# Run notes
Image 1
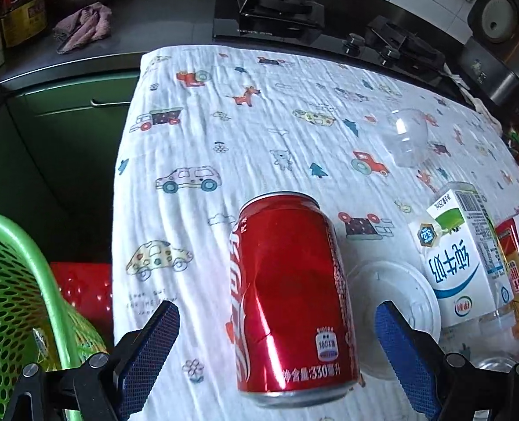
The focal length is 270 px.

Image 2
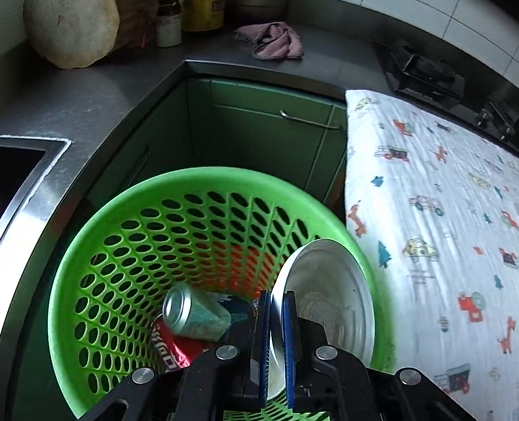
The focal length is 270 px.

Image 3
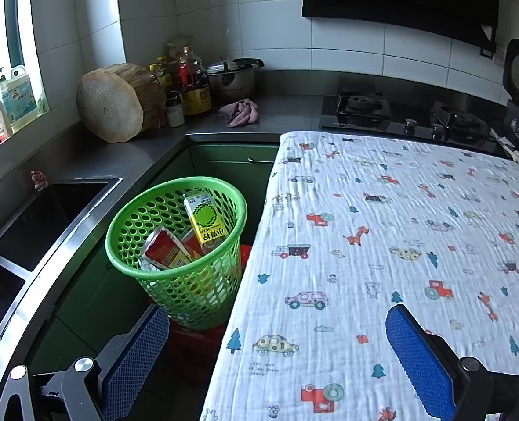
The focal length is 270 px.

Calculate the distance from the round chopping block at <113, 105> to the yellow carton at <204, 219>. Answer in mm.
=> 654 mm.
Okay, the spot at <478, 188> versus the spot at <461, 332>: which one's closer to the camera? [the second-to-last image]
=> The spot at <461, 332>.
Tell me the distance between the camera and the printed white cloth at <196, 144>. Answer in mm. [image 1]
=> 240 mm.
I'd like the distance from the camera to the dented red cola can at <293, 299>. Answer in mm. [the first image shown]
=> 118 mm.
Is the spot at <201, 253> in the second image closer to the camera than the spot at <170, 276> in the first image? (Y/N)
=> N.
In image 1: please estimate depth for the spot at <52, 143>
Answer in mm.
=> 458 mm.
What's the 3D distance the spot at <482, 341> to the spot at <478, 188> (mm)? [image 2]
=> 247 mm.
